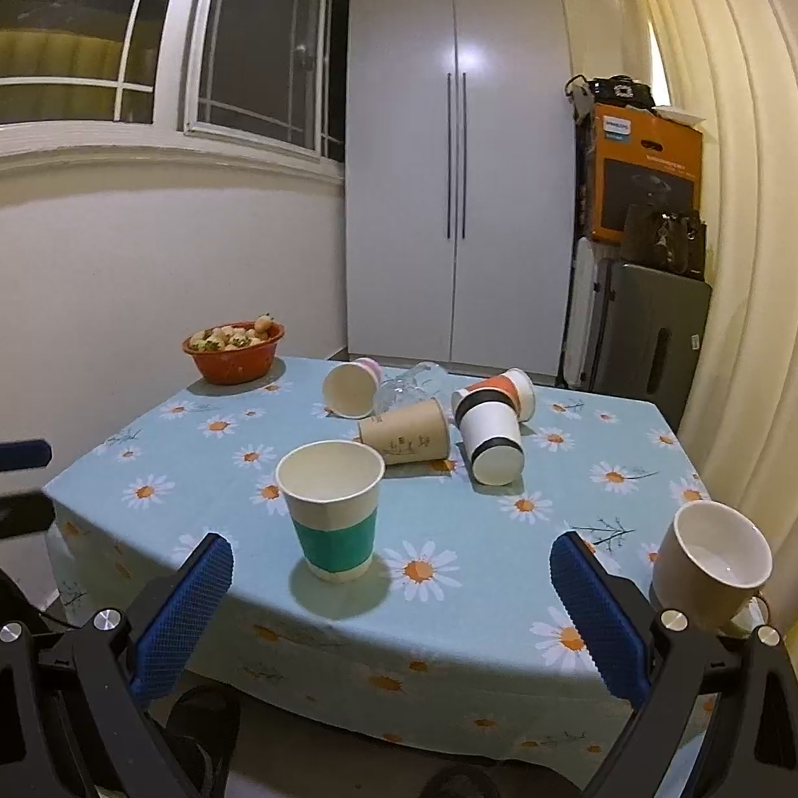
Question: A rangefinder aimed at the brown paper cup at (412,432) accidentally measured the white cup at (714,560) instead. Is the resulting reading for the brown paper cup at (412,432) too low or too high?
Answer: too low

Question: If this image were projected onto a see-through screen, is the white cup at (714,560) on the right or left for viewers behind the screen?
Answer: left

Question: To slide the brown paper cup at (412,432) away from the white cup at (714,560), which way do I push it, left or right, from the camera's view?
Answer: left

